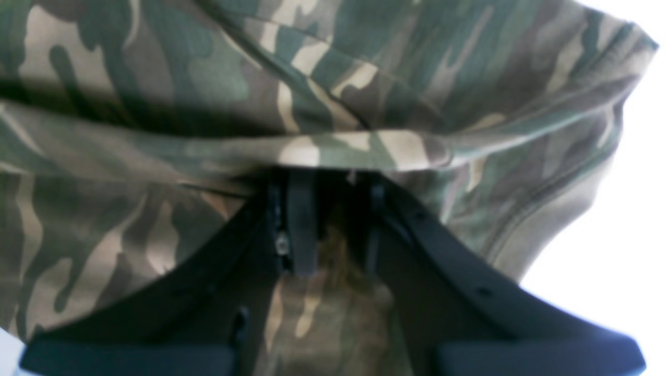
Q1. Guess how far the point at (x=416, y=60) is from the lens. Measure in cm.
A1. I'd estimate 11 cm.

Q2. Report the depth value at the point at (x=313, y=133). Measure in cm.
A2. It's 11 cm away.

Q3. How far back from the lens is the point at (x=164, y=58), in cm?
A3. About 10 cm.

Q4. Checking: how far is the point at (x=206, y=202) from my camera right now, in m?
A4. Roughly 0.11 m.

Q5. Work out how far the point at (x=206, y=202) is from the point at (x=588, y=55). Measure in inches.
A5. It comes to 6 in.

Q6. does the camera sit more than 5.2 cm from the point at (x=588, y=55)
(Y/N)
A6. Y.

